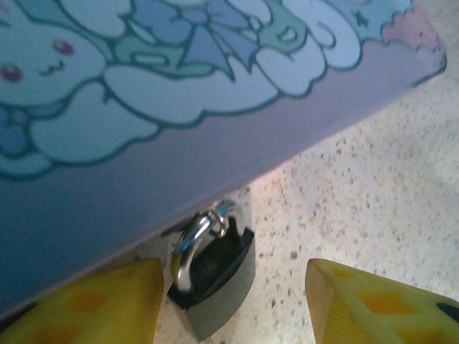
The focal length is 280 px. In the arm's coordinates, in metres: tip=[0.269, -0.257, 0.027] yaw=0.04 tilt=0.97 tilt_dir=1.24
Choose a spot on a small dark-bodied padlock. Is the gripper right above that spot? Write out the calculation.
Small dark-bodied padlock: at (212, 279)
Going straight down, the gripper lands at: (233, 274)
Gap right in the picture ≈ -0.011 m
Gap up in the picture ≈ -0.002 m
Picture right, in the arm's axes = (cos(yaw), sin(yaw)) = (cos(0.04), sin(0.04)) = (0.999, 0.040)
Picture up, in the arm's axes = (-sin(yaw), cos(yaw)) = (-0.040, 0.999)
Move = gap right × picture right + gap up × picture up = -0.011 × (0.999, 0.040) + (-0.002) × (-0.040, 0.999) = (-0.011, -0.002) m
Target = tip + move = (0.269, -0.257) + (-0.011, -0.002) = (0.258, -0.259) m
Distance to move = √((-0.011)² + (-0.002)²) = 0.011 m
Lined up (within 0.02 m)? 0.011 < 0.02, so yes
